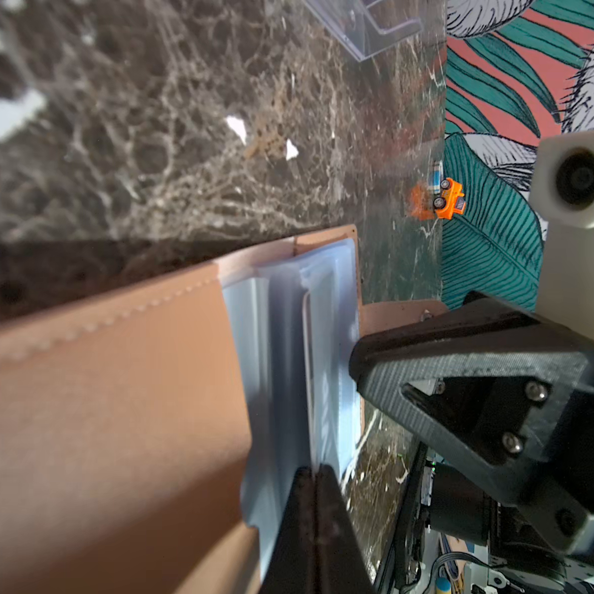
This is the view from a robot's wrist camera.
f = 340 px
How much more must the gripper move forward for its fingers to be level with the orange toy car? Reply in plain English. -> For the fingertips to be even with the orange toy car, the arm must advance 0.360 meters.
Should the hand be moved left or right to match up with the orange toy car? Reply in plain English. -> The orange toy car lies to the gripper's right.
